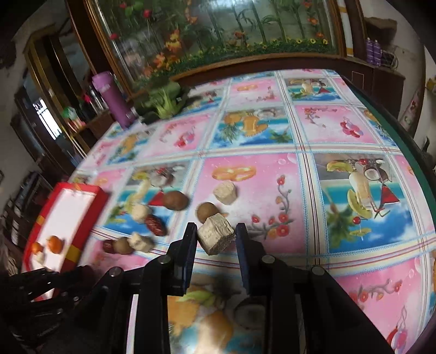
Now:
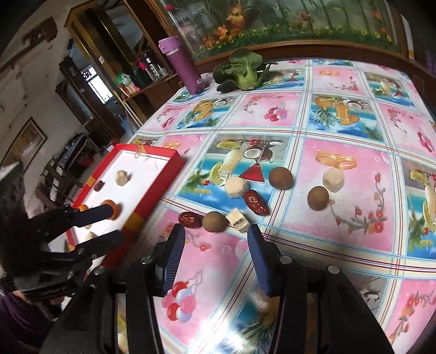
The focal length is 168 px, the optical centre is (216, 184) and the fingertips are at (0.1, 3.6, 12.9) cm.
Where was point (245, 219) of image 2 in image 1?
[142, 241]
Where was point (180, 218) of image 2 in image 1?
[103, 246]
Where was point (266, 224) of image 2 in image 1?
[164, 243]
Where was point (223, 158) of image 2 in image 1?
[136, 188]
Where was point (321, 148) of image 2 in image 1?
[219, 164]
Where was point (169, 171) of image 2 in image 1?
[95, 206]
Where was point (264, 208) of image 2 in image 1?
[161, 229]
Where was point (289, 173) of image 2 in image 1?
[181, 195]
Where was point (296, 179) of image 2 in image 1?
[191, 199]
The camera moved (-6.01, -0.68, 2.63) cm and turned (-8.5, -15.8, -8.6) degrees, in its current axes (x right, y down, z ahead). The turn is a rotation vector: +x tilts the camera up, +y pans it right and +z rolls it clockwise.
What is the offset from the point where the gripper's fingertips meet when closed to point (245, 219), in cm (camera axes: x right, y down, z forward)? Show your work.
In image 1: (142, 241)
Lens distortion: too large to triangulate
Estimated depth ≈ 13.9 cm
Right of the camera = (x − centre x) × depth ÷ focal length = (245 − 216) × 13.9 ÷ 168 = 2.4 cm
Down from the camera = (y − centre y) × depth ÷ focal length = (219 − 184) × 13.9 ÷ 168 = 2.9 cm
Offset = (right, down, depth) − fingertips = (2.4, 2.9, 13.9) − (0.1, 3.6, 12.9) = (2.3, -0.7, 1.0) cm
Is that point where the fingertips would close? maybe
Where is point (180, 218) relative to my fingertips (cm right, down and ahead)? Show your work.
In image 1: (103, 246)
Lens distortion: too large to triangulate
Estimated depth ≈ 17.9 cm
Right of the camera ≈ -3.9 cm
Down from the camera ≈ 3.8 cm
Offset = (right, down, depth) − fingertips = (-3.9, 3.8, 17.9) − (0.1, 3.6, 12.9) = (-4.0, 0.2, 5.0) cm
Is that point where the fingertips would close? no
